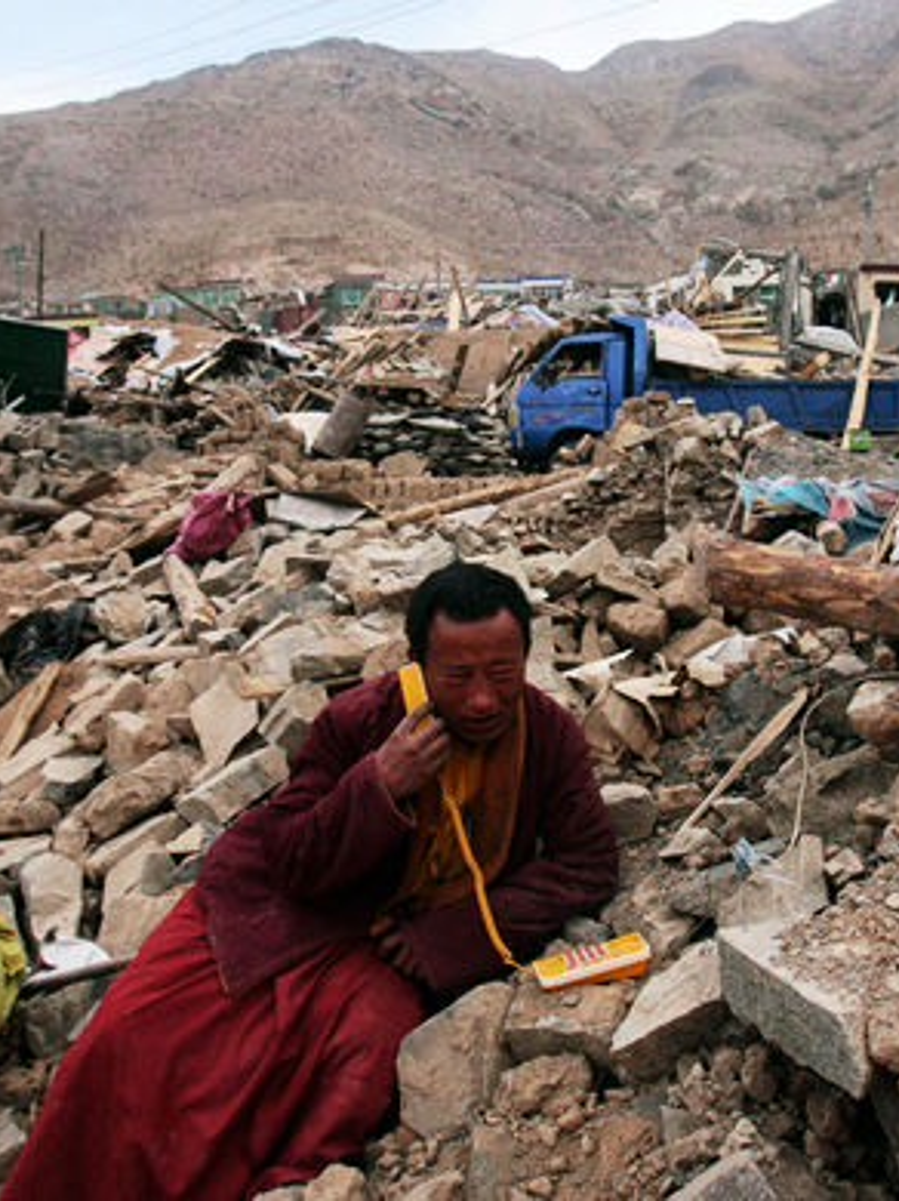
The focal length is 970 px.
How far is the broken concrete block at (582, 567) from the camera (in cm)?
473.0
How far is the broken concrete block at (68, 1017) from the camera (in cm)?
281.6
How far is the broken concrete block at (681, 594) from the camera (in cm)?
425.8
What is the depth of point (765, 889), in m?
2.188
